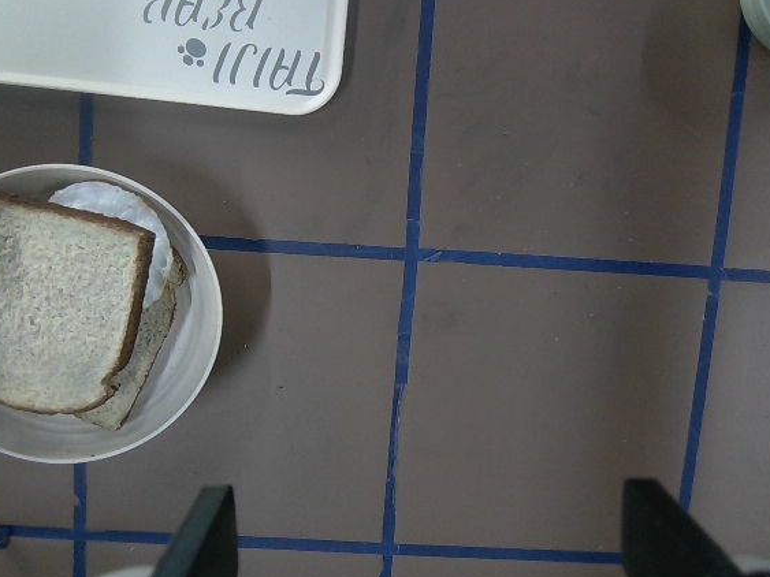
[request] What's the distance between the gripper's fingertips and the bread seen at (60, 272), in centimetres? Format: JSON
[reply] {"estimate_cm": 35.2}
